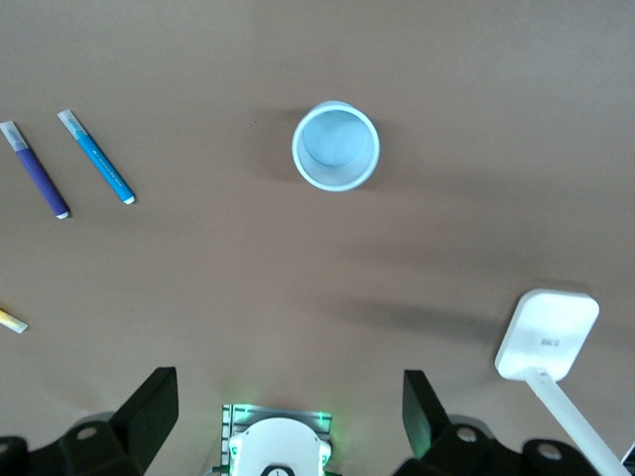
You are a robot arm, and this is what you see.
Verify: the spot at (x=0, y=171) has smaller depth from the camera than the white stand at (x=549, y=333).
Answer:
Yes.
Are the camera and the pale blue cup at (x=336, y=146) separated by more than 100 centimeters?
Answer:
No.
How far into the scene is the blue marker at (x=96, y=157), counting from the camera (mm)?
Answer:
Depth: 490 millimeters.
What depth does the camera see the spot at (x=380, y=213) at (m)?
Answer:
It's 0.531 meters away.
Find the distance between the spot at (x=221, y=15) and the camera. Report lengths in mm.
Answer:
About 433 millimeters.
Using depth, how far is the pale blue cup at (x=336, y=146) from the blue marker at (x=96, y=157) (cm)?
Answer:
roughly 30.9 centimeters
